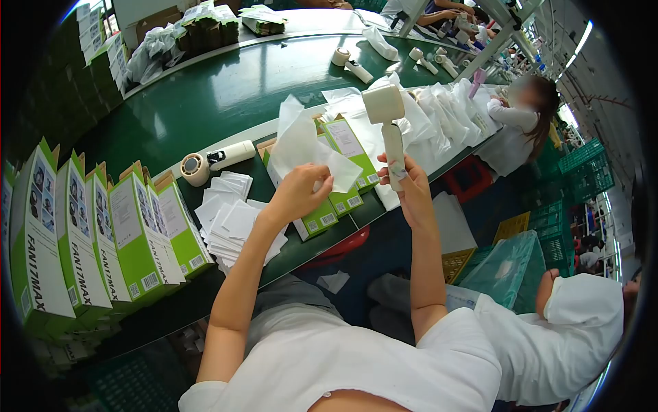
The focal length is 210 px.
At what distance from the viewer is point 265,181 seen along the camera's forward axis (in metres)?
0.44

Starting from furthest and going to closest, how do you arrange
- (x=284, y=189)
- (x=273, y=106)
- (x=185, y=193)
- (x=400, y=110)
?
(x=273, y=106), (x=185, y=193), (x=284, y=189), (x=400, y=110)

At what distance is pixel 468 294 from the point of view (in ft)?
1.68

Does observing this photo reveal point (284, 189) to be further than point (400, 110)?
Yes

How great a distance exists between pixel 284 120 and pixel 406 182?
0.27 metres

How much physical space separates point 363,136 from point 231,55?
606 millimetres

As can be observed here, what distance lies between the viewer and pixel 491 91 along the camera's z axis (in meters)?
0.98

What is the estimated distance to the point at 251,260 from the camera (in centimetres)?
30.2

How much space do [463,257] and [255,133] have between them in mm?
1182

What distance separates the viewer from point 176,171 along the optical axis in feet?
1.24

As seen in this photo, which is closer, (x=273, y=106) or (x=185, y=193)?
(x=185, y=193)

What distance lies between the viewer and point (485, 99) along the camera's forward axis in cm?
83.5

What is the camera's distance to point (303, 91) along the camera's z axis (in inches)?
21.06

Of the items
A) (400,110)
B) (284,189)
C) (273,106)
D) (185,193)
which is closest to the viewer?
(400,110)

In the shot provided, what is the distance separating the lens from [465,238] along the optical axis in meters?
1.50

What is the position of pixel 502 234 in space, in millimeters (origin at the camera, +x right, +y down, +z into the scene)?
(1604, 209, 1429)

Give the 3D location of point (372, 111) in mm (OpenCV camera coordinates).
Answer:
(64, -143, 275)

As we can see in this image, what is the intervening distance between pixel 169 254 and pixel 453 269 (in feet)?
4.49

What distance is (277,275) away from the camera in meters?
0.41

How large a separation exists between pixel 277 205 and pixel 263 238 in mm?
53

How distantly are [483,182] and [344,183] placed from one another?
1291mm

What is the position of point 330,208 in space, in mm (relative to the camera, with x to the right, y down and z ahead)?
(6, -7, 390)

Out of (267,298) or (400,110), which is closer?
(400,110)
